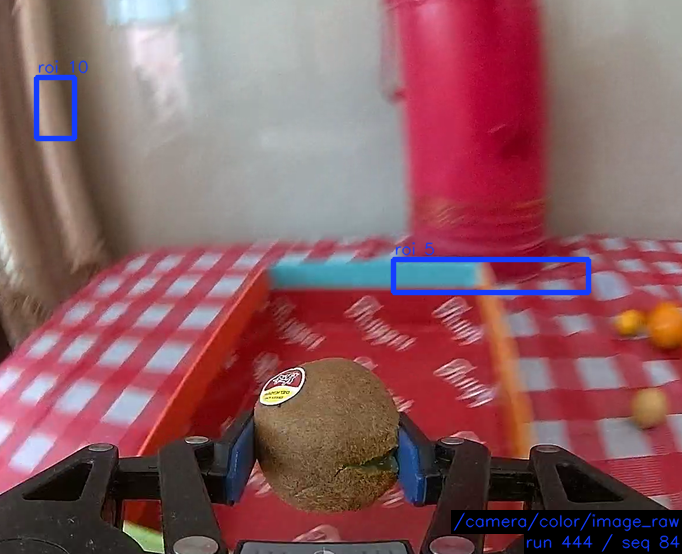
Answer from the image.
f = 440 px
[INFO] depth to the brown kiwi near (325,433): 12 centimeters
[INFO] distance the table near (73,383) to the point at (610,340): 44 centimeters
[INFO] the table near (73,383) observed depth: 31 centimeters
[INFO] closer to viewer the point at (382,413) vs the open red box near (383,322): the point at (382,413)
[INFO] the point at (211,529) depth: 6 centimeters
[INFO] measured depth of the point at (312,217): 55 centimeters
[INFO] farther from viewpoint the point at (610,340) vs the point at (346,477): the point at (610,340)
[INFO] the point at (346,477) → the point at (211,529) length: 6 centimeters
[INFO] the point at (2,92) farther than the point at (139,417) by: 15 centimeters
